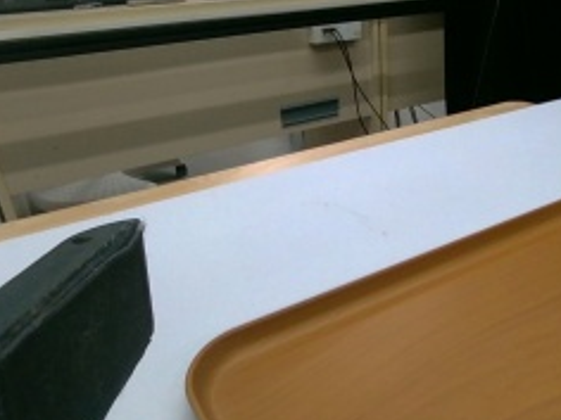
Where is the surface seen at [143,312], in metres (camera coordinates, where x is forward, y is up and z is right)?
(0.094, -0.018, -0.024)

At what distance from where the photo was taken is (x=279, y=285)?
31.4 cm

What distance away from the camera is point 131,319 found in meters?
0.090

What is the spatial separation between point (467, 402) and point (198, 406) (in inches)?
4.38

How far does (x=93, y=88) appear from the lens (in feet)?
4.423

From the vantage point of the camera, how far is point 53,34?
1.122 m

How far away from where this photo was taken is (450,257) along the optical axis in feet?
1.010

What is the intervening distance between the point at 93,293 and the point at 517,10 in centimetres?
151.1

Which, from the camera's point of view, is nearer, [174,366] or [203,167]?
[174,366]

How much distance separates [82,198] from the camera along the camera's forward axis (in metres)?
1.863

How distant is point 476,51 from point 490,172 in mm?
1114

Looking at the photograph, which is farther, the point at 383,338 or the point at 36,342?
the point at 383,338

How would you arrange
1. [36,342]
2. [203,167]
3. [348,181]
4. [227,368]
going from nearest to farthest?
[36,342] < [227,368] < [348,181] < [203,167]

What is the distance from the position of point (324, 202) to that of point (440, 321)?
17.7 cm

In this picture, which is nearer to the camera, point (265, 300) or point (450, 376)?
point (450, 376)

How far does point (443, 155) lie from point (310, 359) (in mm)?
314

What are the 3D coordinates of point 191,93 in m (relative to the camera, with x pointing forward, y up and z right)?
(1.453, 0.321, -0.240)

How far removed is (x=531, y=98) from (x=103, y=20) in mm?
1148

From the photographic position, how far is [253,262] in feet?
1.134

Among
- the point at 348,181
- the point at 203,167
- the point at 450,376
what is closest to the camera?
the point at 450,376

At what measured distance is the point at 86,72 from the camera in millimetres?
1326

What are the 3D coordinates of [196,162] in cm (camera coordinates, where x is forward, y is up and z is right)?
(227.9, 20.6, -35.6)

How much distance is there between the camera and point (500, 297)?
0.889 ft
